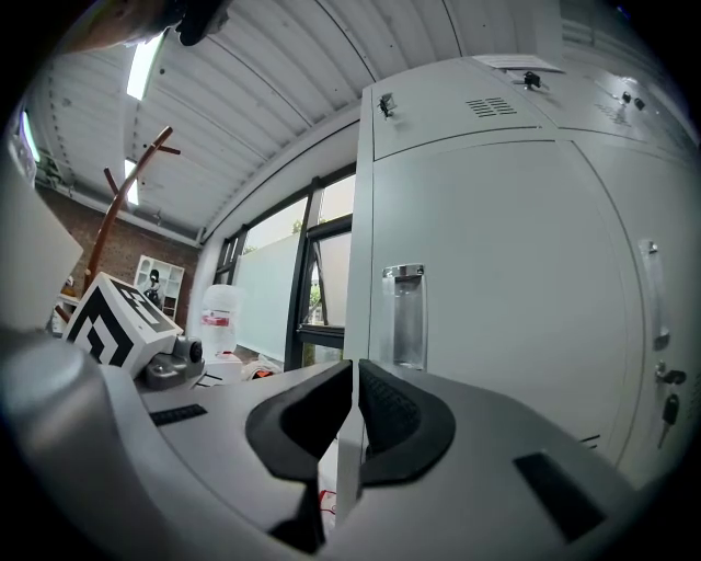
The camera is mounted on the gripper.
[request] Quick one: the spot at pixel (357, 312) nearer the lens than the spot at pixel (335, 141)?
[reply] yes
[request] Who's closer to the camera, the spot at pixel (323, 239) or the spot at pixel (204, 206)? Answer in a sentence.
[reply] For the spot at pixel (323, 239) versus the spot at pixel (204, 206), closer to the camera is the spot at pixel (323, 239).
[request] Work out how far the spot at pixel (420, 170) is from the camera's viewpoint. (in feet) Answer in a sentence.
[reply] The photo places the spot at pixel (420, 170) at a depth of 0.6 ft.
[request] What is the distance between the camera and the spot at pixel (427, 187) (feet)? Answer in a sentence.
[reply] The spot at pixel (427, 187) sits 0.5 ft from the camera.
[request] The spot at pixel (333, 290) — depth (feet)? Answer in a sentence.
[reply] Measured from the camera, the spot at pixel (333, 290) is 4.4 ft away.
[request] Any idea how far the spot at pixel (335, 141) is from the spot at pixel (357, 312) (feet)? Answer in a sentence.
[reply] Measured in 3D, the distance from the spot at pixel (335, 141) to the spot at pixel (357, 312) is 5.4 ft.
[request] Straight-line distance, the spot at pixel (427, 187) to the spot at pixel (204, 206) (feet)? Answer in a sentence.
[reply] The estimated distance from the spot at pixel (204, 206) to the spot at pixel (427, 187) is 12.0 ft.
[request] Now find how far the spot at pixel (333, 290) is from the spot at pixel (420, 170). (in feet) Answer in a sentence.
[reply] The estimated distance from the spot at pixel (333, 290) to the spot at pixel (420, 170) is 4.0 ft.
